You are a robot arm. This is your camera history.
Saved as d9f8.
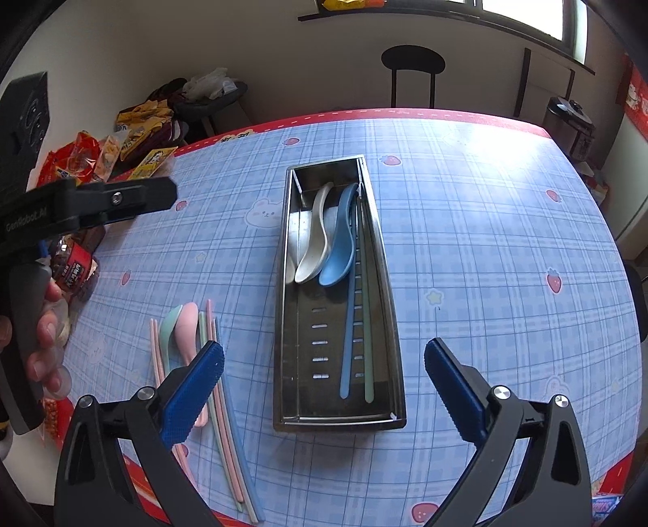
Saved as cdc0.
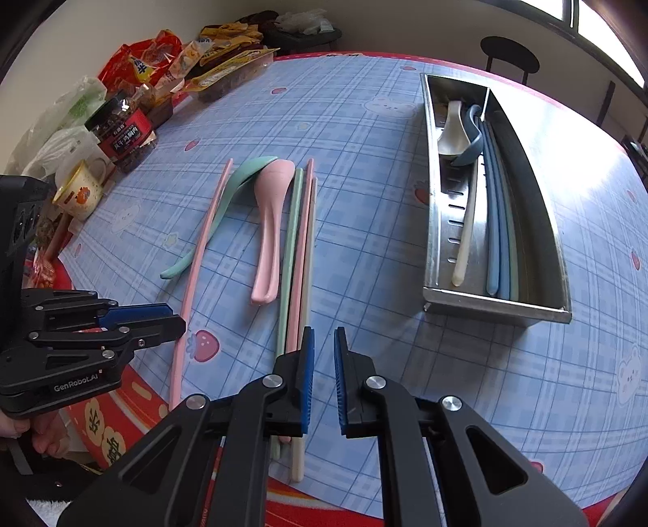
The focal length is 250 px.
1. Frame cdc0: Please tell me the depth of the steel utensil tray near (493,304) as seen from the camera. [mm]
100
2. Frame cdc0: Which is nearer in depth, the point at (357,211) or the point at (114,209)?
point at (357,211)
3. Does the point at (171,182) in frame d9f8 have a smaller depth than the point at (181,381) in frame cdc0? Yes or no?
yes
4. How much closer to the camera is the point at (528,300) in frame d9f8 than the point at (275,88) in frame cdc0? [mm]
137
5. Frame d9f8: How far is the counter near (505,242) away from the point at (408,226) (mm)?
122
